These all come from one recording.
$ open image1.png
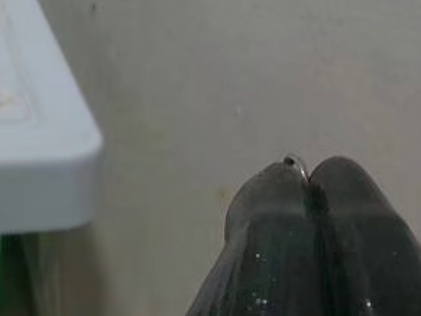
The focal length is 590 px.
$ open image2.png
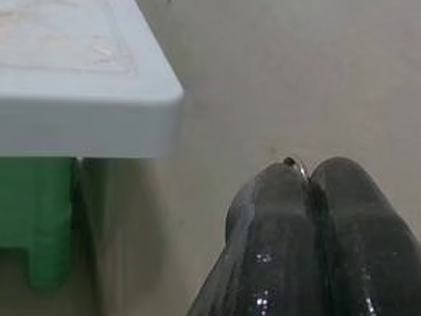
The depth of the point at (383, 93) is thirty-three centimetres.
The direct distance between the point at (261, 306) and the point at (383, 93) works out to twenty-nine centimetres.
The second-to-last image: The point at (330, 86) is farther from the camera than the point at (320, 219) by twenty-one centimetres.
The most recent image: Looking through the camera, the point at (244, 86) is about fifty-three centimetres away.
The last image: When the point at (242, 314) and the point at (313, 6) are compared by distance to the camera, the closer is the point at (242, 314).
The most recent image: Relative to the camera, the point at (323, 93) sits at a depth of forty centimetres.
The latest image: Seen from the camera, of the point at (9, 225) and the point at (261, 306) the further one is the point at (9, 225).
